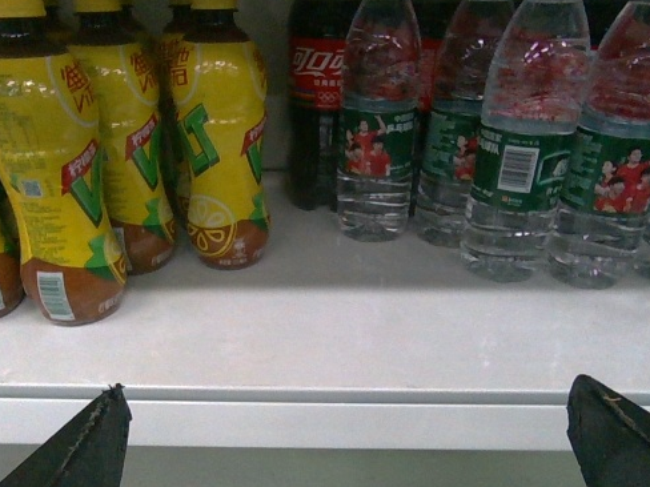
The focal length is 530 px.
What is the lateral distance, with direction, from the gripper tips to the yellow drink bottles near (60, 159)? Use a full sentence.
Answer:
For the fingers to line up with the yellow drink bottles near (60, 159), the hand should shift 141 mm left.
How far must I push the gripper forward so the fingertips line up with the yellow drink bottles near (60, 159)? Use a full sentence.
Answer:
The axial distance from the jaws to the yellow drink bottles near (60, 159) is 226 mm.
